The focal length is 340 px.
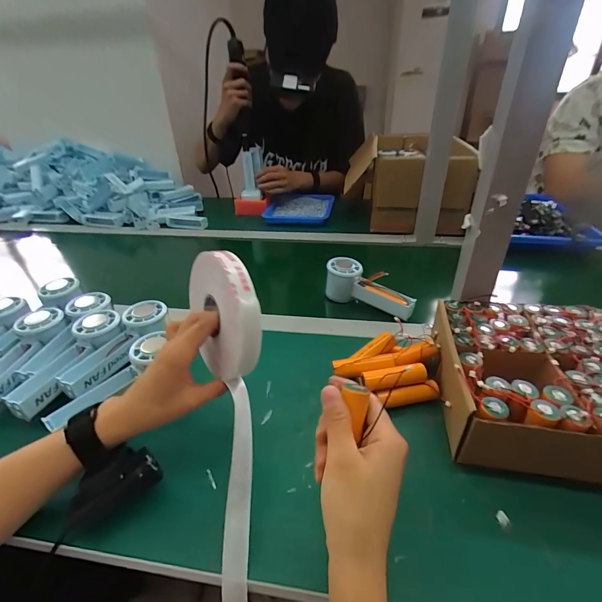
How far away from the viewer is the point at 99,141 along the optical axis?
1032 millimetres

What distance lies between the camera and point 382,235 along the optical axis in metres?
0.793

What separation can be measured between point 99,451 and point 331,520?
0.669 ft

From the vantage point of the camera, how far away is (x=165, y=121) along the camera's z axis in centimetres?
98.6

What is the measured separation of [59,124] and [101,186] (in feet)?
1.091

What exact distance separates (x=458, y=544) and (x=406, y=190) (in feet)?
2.091

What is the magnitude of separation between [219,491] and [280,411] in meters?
0.103

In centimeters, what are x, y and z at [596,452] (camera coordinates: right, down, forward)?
(24.3, 12.5, 27.8)

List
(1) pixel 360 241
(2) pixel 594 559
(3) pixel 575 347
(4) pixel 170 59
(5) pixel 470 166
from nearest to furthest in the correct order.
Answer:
1. (2) pixel 594 559
2. (3) pixel 575 347
3. (5) pixel 470 166
4. (1) pixel 360 241
5. (4) pixel 170 59

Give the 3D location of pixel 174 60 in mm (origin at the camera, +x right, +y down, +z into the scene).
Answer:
(-337, -638, 895)

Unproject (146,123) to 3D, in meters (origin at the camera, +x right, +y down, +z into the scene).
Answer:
(-0.445, -0.511, 0.969)

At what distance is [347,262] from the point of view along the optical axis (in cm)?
55.6

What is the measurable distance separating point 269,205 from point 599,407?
0.827m

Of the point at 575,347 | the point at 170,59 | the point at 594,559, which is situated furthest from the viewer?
the point at 170,59

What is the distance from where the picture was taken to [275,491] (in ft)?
1.017

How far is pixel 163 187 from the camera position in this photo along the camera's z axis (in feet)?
3.272

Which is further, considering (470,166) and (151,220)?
(151,220)

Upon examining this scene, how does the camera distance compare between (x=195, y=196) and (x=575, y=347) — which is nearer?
(x=575, y=347)

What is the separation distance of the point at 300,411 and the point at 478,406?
0.183 m

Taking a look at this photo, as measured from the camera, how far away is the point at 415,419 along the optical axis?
0.370 m

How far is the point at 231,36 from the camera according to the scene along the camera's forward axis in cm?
76.4

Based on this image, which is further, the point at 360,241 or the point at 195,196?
the point at 195,196

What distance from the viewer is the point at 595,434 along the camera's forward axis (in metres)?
0.271
